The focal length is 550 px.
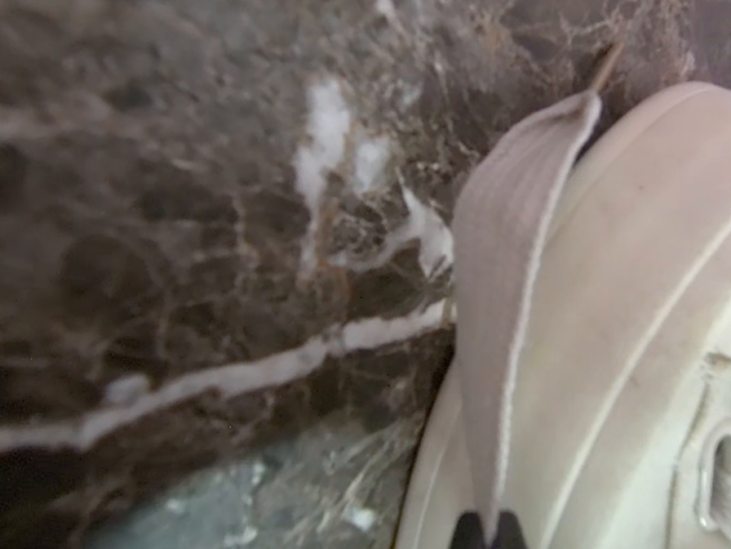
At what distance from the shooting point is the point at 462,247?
9.8 centimetres

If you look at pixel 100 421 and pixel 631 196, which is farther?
pixel 631 196

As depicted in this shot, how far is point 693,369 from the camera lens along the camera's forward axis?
0.297 feet

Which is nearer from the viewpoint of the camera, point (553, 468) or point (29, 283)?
point (29, 283)

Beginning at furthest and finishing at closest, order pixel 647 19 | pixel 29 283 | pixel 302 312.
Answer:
1. pixel 647 19
2. pixel 302 312
3. pixel 29 283

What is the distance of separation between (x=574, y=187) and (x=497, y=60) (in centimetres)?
2.8

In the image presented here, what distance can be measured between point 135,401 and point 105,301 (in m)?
0.014

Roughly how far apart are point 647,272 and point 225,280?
0.070m

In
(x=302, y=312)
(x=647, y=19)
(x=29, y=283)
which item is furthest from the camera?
(x=647, y=19)

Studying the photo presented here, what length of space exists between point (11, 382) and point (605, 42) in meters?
0.115

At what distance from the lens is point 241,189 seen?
0.249ft

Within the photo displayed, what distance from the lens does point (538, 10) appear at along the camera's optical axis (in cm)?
9.5

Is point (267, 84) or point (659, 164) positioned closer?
point (267, 84)

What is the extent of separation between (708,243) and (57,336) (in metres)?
0.099

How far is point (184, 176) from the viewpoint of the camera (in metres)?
0.071

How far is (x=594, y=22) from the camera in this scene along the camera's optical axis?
0.106 meters

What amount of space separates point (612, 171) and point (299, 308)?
0.209 feet

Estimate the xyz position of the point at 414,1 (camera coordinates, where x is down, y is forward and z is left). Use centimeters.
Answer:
(-3.8, 8.0, -0.7)

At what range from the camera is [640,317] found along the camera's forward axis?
0.092 meters

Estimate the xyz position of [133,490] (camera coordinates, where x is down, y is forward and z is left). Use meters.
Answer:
(0.026, 0.084, 0.029)

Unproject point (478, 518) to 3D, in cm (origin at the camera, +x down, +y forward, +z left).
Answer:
(3.7, 9.1, -1.9)

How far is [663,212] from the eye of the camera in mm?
95

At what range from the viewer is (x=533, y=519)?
0.097 metres
